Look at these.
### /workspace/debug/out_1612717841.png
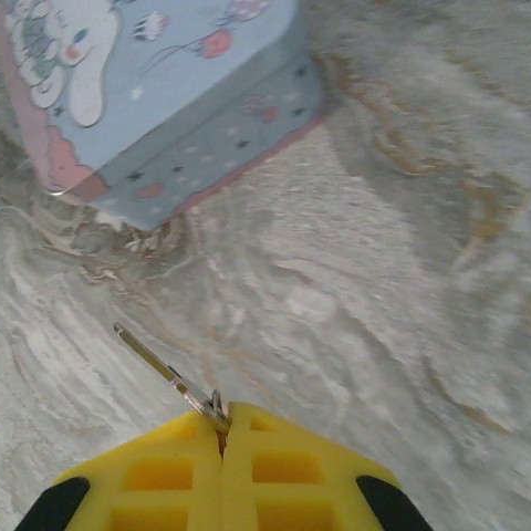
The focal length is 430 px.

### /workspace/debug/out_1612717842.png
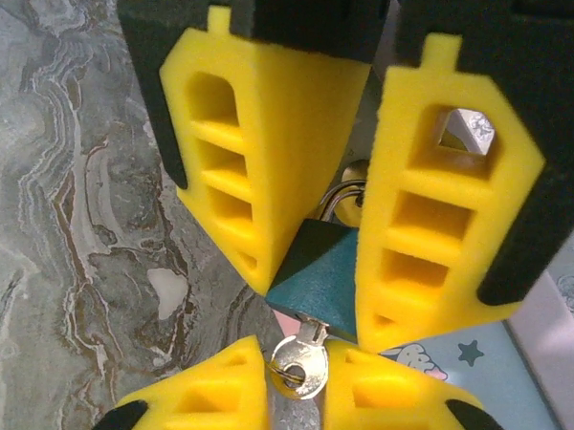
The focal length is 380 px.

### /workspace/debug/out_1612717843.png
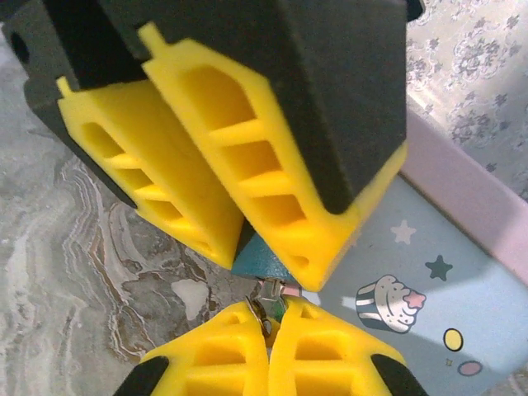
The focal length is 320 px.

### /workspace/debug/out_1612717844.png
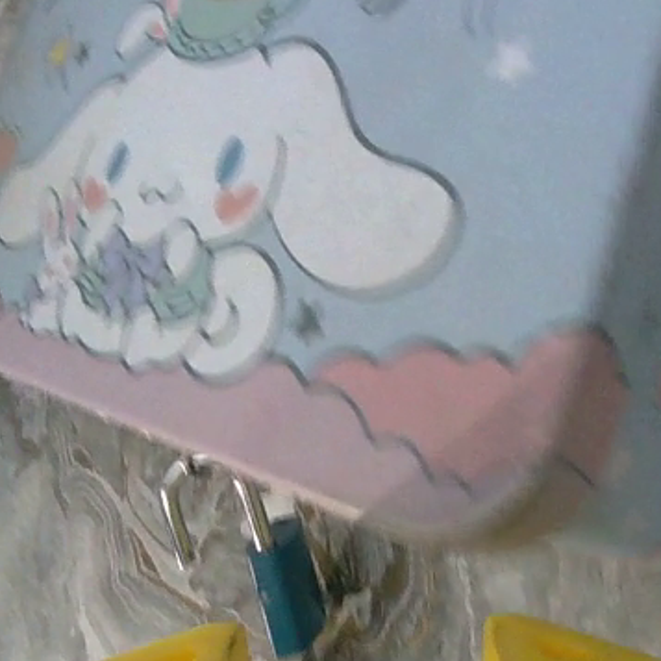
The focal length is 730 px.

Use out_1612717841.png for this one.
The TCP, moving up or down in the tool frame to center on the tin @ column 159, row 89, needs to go 6 centimeters up.
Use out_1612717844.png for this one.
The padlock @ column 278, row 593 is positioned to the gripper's left.
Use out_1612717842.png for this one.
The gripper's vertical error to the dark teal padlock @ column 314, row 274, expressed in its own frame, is 2 centimeters up.
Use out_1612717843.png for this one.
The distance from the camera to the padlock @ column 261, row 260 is 9 centimeters.
